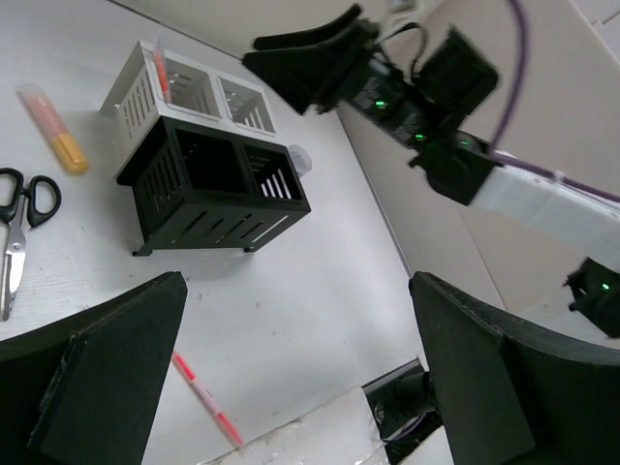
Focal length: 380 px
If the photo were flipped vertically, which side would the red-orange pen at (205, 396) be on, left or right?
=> Left
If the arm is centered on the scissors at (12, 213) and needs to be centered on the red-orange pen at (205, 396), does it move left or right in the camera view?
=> Right
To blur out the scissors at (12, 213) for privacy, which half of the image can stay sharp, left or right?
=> Right
